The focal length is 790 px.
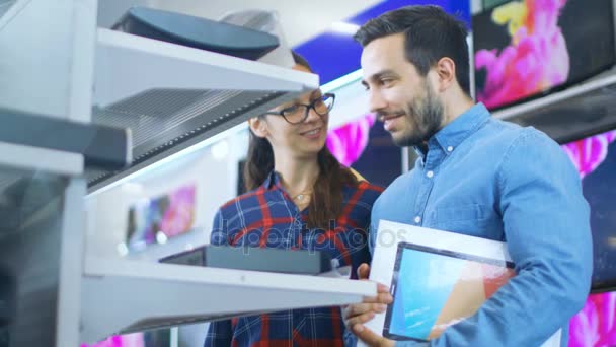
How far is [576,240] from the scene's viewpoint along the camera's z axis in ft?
4.32

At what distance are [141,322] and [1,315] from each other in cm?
23

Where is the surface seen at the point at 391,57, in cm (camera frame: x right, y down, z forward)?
(19, -27, 183)

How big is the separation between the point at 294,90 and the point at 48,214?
0.40 meters

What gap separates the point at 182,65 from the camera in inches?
42.5

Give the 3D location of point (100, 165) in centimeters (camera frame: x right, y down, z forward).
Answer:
(-22, -1, 85)

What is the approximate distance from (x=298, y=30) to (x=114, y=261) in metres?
3.70

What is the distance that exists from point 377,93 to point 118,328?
97cm

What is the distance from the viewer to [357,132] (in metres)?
3.24

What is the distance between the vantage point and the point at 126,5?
133 centimetres

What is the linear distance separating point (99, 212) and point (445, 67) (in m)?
5.00

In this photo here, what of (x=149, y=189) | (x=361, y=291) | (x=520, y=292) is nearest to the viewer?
(x=361, y=291)

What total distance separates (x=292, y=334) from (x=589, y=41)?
1146mm

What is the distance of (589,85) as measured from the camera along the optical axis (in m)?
2.04

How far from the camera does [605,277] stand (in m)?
2.04

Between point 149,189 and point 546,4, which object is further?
point 149,189

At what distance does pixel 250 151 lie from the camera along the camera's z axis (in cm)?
240

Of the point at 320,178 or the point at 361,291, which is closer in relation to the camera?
the point at 361,291

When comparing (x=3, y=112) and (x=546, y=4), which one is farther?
(x=546, y=4)

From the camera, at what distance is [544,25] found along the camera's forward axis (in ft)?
7.60

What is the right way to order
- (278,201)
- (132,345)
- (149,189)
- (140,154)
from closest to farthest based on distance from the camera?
(140,154) < (278,201) < (132,345) < (149,189)

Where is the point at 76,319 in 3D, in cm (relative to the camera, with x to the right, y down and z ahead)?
(-26, 16, 89)

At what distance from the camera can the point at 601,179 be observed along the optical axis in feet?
6.86
